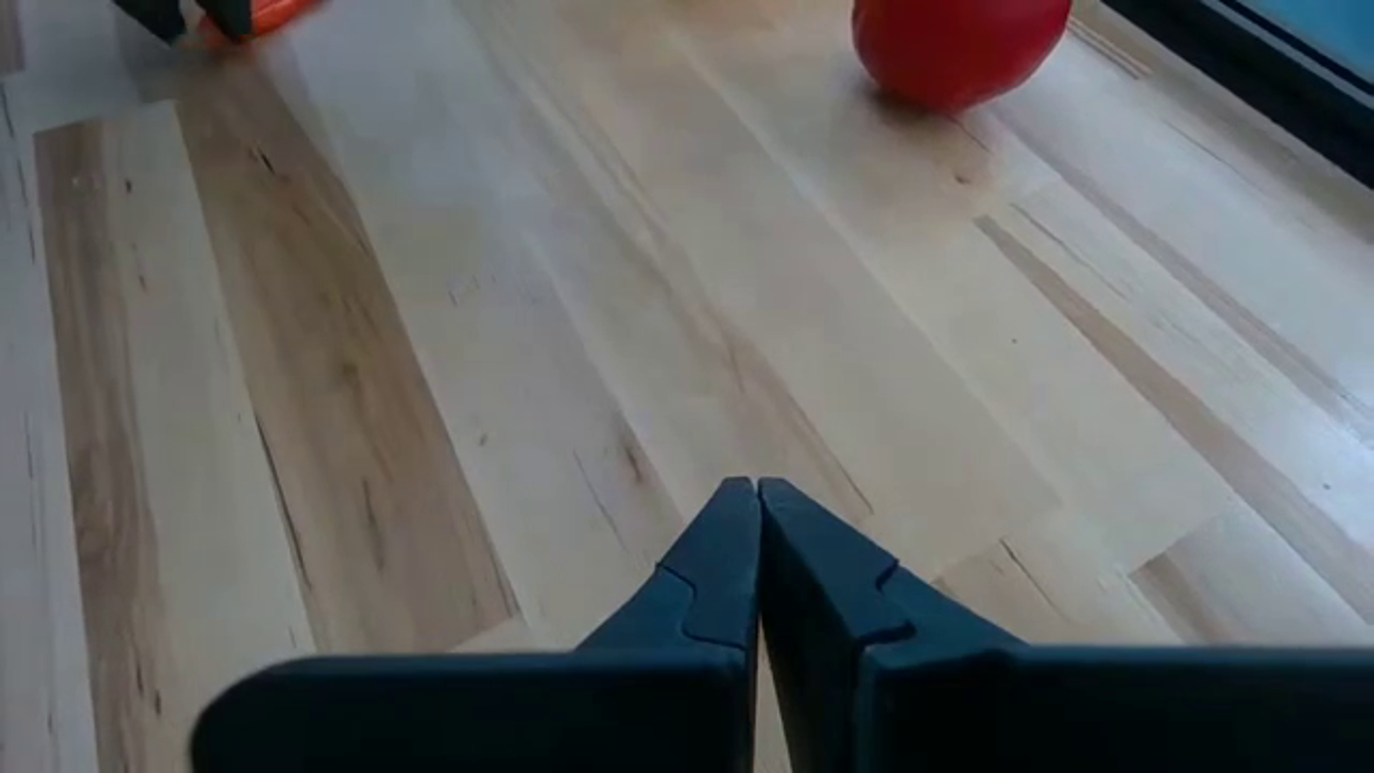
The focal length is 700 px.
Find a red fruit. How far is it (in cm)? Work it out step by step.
Location: (952, 52)
Edges: (859, 56), (1046, 56)
Apparent span = 1046 − 859 = 187 px
Physical span ≈ 6.1 cm
Depth = focal length × physical span ÷ apparent span = 700 × 6.1 ÷ 187 = 22.8 cm
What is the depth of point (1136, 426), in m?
0.194
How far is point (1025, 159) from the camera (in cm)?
24.9
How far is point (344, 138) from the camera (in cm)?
24.1
